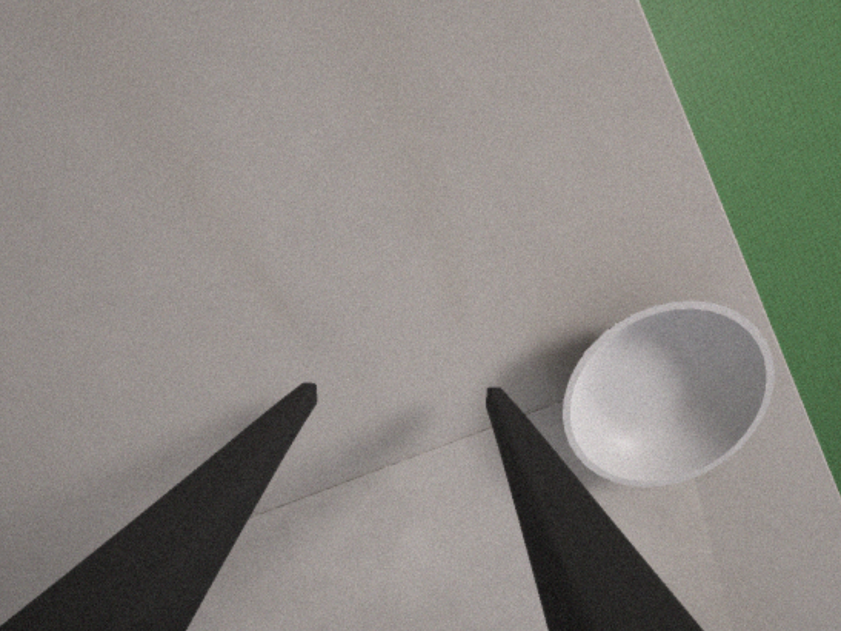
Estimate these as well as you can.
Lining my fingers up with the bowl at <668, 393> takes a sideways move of 0.117 m right.
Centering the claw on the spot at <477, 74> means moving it 0.028 m right and 0.116 m up.
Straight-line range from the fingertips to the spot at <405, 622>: 0.158 m.
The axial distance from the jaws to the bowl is 0.018 m.
